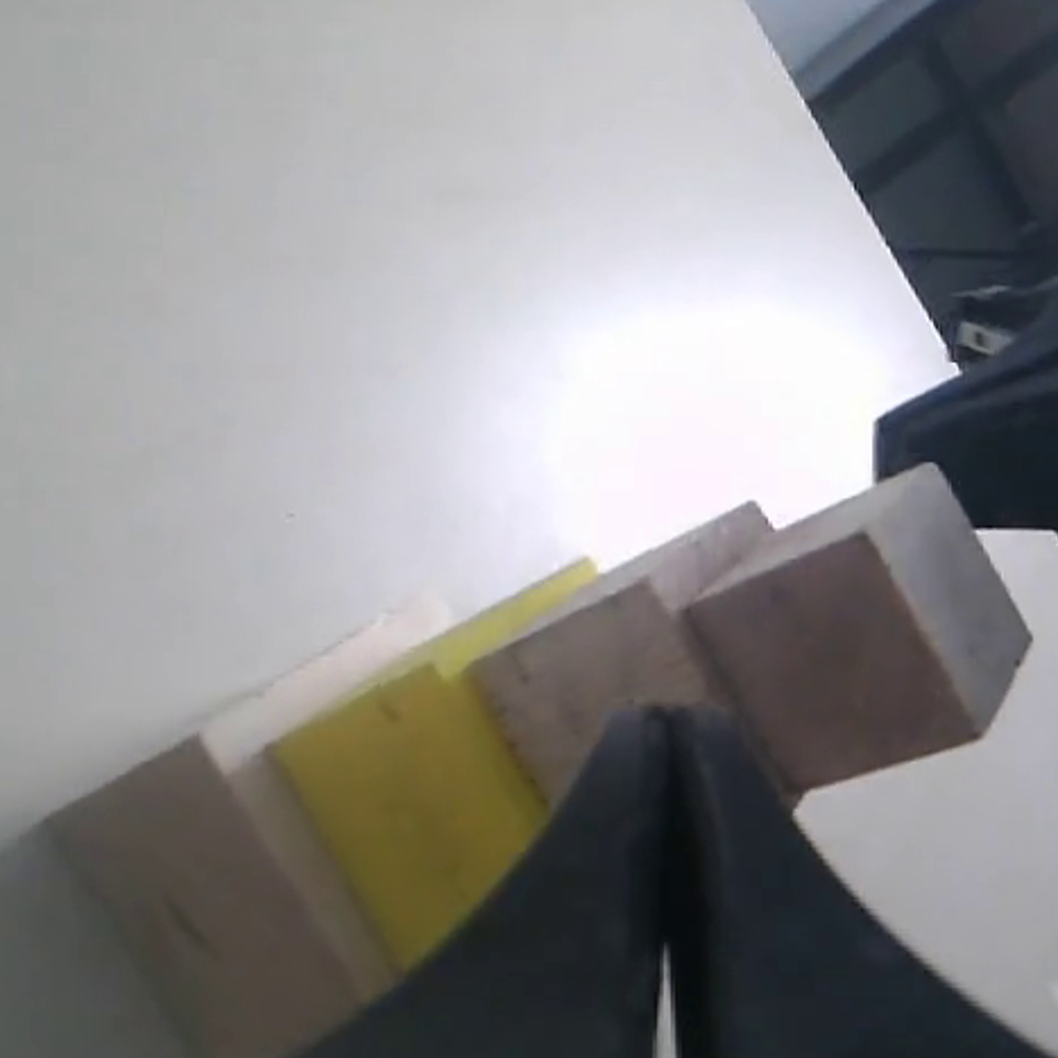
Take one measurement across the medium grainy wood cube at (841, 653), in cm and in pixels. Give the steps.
Real span ≈ 5.3 cm
Opposite edges: (740, 710), (994, 570)
Span in pixels = sqrt((994 - 740)^2 + (710 - 570)^2) = 290 px
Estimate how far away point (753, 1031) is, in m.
0.063
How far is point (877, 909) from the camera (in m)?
0.532
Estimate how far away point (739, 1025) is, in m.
0.064
